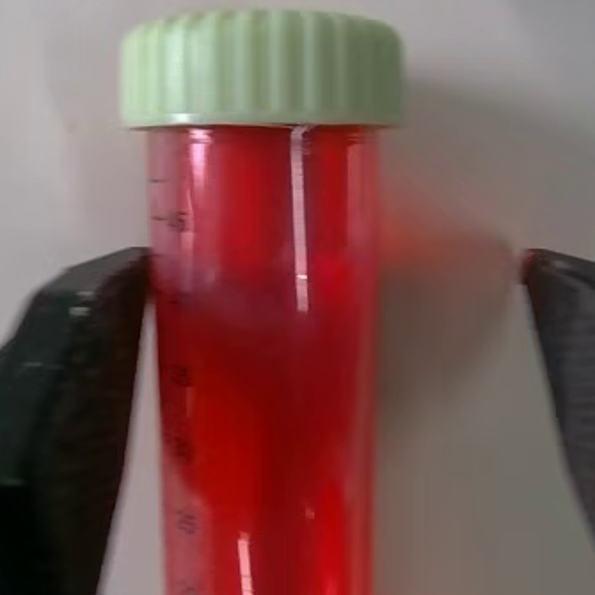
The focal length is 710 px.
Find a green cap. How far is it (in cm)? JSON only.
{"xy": [214, 66], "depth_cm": 8.1}
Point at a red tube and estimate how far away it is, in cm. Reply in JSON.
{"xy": [265, 210], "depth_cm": 8.6}
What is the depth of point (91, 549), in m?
0.077
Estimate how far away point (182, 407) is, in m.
0.093
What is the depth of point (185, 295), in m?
0.091
